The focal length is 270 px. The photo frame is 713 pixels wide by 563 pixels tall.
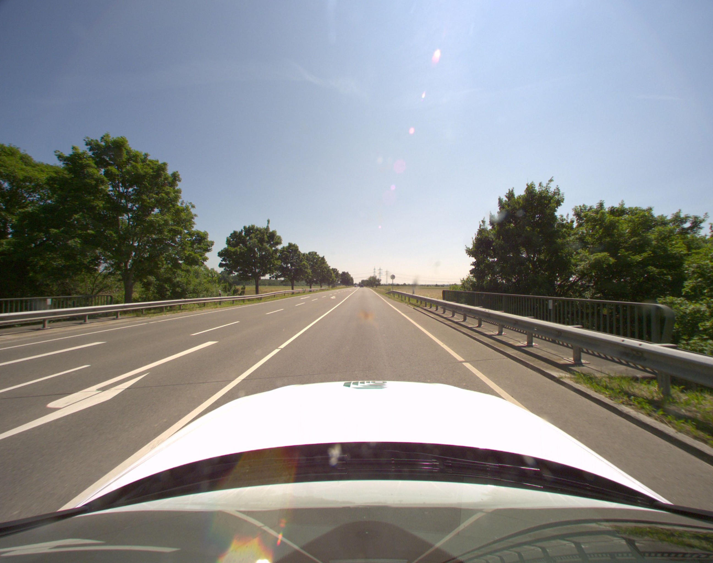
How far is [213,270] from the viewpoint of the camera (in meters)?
40.5

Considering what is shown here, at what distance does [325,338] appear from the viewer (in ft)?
24.3

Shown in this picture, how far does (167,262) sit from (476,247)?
21.9 meters

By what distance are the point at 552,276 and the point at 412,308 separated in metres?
10.1

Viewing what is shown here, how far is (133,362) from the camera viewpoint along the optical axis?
5.22m

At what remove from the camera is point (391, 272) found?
33843 mm

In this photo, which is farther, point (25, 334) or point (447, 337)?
point (25, 334)

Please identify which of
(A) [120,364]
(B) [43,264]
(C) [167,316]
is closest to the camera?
(A) [120,364]

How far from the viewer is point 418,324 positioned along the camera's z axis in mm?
9509

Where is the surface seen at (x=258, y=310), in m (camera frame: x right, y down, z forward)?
(-6.35, 1.86, 16.41)

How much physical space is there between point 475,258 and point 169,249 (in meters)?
20.7

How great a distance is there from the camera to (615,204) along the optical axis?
1665cm

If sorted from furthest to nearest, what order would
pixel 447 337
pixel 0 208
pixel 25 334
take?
1. pixel 0 208
2. pixel 25 334
3. pixel 447 337

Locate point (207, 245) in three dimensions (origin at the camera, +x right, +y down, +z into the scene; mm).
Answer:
(-10365, -2291, 17988)

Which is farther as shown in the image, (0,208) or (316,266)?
(316,266)

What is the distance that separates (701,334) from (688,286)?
2724mm

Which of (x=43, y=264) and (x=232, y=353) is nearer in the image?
(x=232, y=353)

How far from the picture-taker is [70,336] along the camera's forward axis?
27.4ft

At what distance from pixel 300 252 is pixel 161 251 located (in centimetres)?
3200

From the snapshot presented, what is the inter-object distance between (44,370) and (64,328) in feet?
21.6

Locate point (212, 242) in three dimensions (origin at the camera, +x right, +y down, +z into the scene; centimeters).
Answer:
(-1017, -251, 1825)

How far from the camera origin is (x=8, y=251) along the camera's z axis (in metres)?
13.6

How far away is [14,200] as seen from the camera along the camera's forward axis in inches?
593
